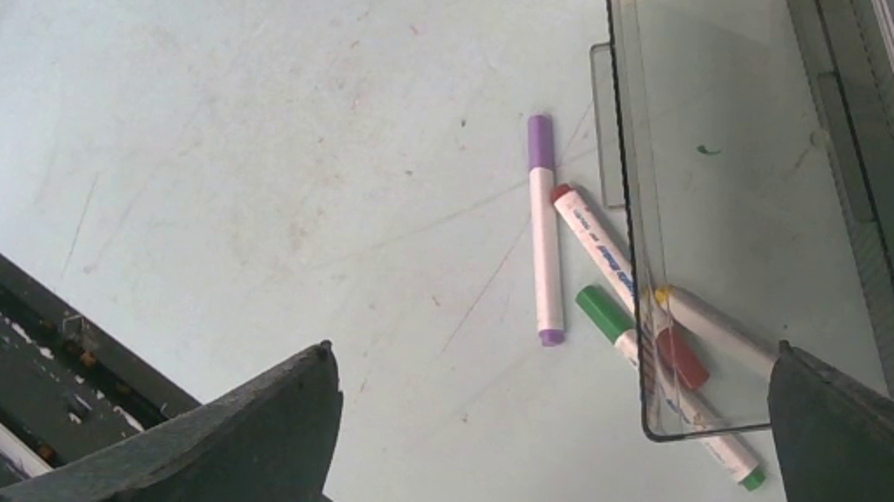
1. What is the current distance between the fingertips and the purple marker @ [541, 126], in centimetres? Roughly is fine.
27 centimetres
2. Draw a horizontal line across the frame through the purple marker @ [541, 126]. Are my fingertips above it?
no
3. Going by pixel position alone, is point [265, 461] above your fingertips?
no
